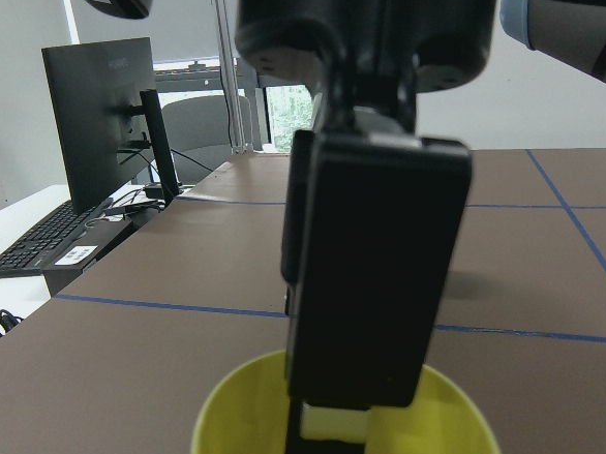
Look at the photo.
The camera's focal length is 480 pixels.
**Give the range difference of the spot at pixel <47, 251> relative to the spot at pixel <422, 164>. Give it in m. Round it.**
0.96 meters

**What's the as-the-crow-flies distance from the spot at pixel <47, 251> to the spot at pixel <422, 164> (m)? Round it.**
1.14 meters

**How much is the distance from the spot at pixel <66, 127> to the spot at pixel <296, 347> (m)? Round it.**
0.90 meters

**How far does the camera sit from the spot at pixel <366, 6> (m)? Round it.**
0.14 meters

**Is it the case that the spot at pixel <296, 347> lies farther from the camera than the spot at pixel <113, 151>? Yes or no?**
No

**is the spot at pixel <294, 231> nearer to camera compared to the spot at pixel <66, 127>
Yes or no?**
Yes

